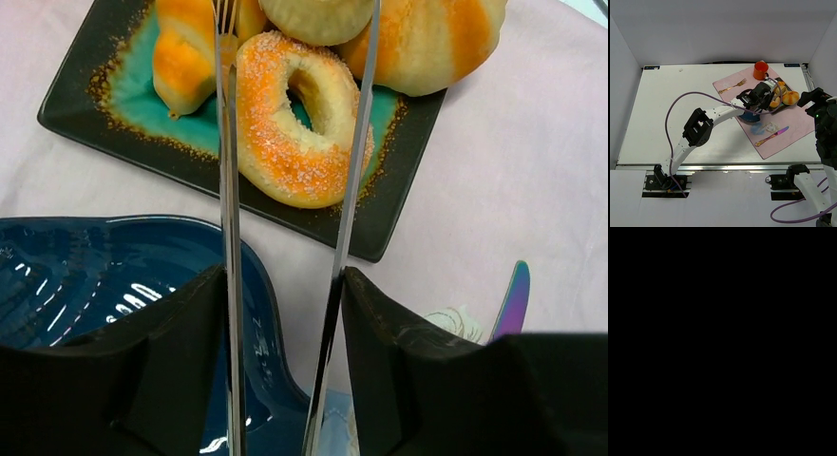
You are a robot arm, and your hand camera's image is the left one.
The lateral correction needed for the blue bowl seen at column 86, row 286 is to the left.
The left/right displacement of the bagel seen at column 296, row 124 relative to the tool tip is 0.4 cm right.
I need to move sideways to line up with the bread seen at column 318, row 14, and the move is 1.5 cm right.
